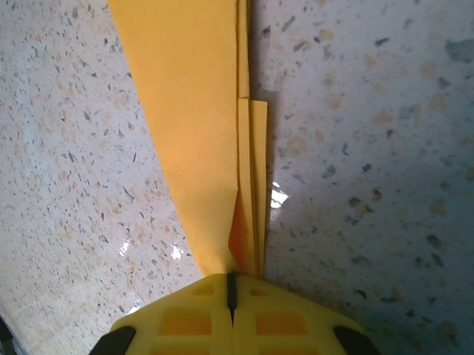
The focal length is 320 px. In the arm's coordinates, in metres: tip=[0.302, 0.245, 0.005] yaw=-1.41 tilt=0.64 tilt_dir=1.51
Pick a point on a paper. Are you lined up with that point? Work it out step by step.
Paper: pixel (182, 30)
Spot straight below the gripper: (238, 288)
Gap right in the image: about -0.012 m
Gap up in the image: about 0.072 m
Image right, in the arm's axes = (cos(yaw), sin(yaw)) = (cos(-1.41), sin(-1.41)) = (0.160, -0.987)
Image up, in the arm's axes = (-sin(yaw), cos(yaw)) = (0.987, 0.160)
Move = gap right * image right + gap up * image up = -0.012 * (0.160, -0.987) + 0.072 * (0.987, 0.160) = (0.069, 0.023) m
New position = tip + move = (0.302, 0.245) + (0.069, 0.023) = (0.371, 0.268) m
Distance to move = sqrt(0.069^2 + 0.023^2) = 0.073 m
Lined up (within 0.02 m)? 0.073 >= 0.02, so no
